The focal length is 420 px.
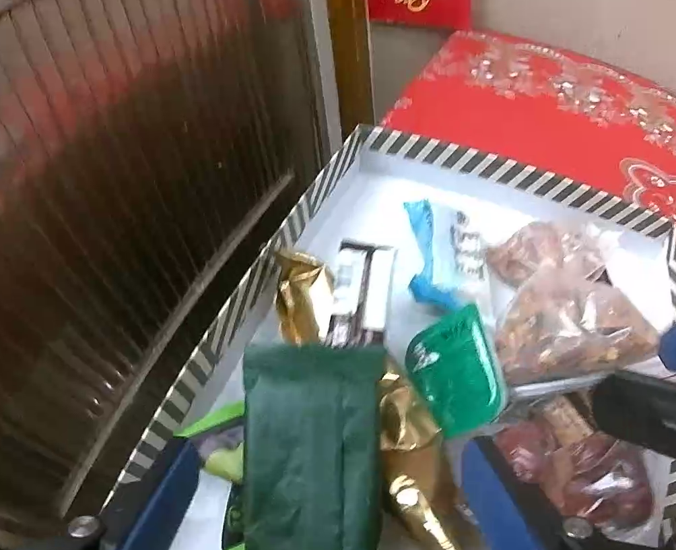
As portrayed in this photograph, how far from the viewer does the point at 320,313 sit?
17.3 cm

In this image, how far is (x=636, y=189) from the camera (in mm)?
280

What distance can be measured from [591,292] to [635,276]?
106mm

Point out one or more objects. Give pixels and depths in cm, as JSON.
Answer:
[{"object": "green sauce tub", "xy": [456, 370], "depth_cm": 16.2}, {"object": "dark green packet", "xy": [312, 474], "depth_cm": 12.7}, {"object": "blue-white packet", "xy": [443, 259], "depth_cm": 20.2}, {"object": "striped-rim white box", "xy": [477, 158], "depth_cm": 24.5}, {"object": "metal shutter door", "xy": [32, 245], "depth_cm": 28.3}, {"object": "gold packet", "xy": [416, 474], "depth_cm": 13.2}]

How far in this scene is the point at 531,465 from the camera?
12.9 cm

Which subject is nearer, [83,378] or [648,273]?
[648,273]

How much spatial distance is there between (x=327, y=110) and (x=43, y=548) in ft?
2.343

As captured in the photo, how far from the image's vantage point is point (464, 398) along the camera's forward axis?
155mm

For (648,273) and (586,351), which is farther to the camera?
(648,273)

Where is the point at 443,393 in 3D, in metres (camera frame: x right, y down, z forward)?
(0.045, 0.049, 0.164)

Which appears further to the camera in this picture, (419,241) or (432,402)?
(419,241)

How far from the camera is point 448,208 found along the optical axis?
0.226 meters

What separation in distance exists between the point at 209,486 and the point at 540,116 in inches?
16.02

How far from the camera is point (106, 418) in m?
0.411

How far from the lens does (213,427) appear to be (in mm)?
159

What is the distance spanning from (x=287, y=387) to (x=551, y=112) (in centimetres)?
38.1

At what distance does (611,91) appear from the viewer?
1.354 feet

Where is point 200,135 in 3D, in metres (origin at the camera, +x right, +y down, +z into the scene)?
(-0.158, -0.168, 0.450)
